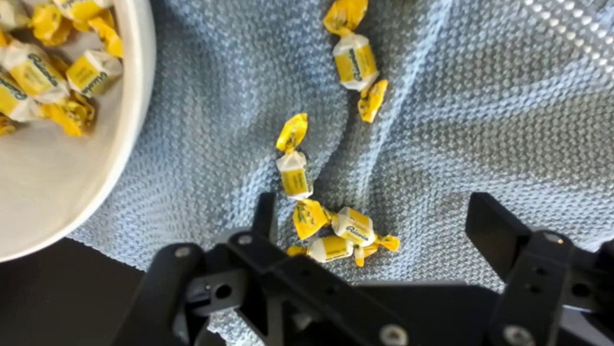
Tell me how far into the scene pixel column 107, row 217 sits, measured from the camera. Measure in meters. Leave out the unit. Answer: 0.203
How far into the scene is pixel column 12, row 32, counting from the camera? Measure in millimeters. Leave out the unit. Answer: 148
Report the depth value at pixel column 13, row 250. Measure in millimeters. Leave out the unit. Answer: 122
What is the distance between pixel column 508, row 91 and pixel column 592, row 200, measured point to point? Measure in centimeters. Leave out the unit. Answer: 8.2
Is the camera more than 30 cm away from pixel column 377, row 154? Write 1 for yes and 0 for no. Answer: 0
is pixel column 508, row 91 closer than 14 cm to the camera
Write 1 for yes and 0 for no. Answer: 0
